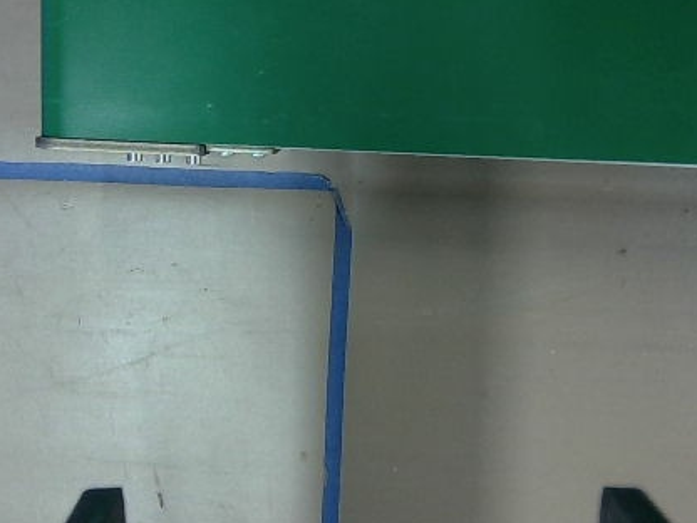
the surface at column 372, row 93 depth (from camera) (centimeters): 36
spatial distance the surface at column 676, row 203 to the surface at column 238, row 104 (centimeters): 26
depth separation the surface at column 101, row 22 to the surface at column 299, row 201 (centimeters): 9
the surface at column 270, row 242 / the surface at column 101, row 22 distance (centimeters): 15
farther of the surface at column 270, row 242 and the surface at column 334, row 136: surface at column 270, row 242
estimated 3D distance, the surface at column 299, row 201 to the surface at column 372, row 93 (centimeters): 10
